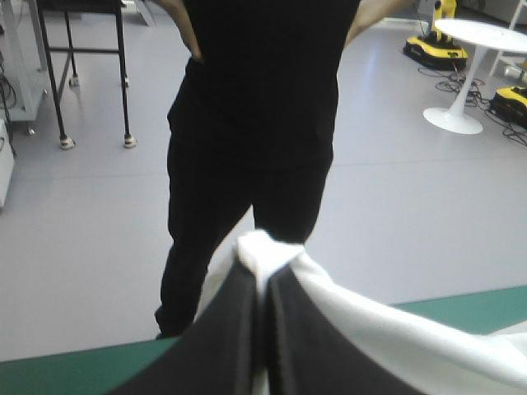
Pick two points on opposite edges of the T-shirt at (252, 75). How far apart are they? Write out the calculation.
Physical size ≈ 33.3 cm
Endpoints: (186, 66), (337, 88)
Apparent size = √((337 - 186)² + (88 - 66)²) = 153 px
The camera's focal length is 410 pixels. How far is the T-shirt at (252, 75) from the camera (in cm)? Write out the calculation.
Depth = focal length · physical size / apparent size = 410 · 33.3 / 153 = 89.2 cm
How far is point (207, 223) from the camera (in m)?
1.05
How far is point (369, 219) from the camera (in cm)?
218.4
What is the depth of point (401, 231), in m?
2.13
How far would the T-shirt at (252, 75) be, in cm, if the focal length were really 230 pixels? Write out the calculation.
Depth = focal length · physical size / apparent size = 230 · 33.3 / 153 = 50.1 cm
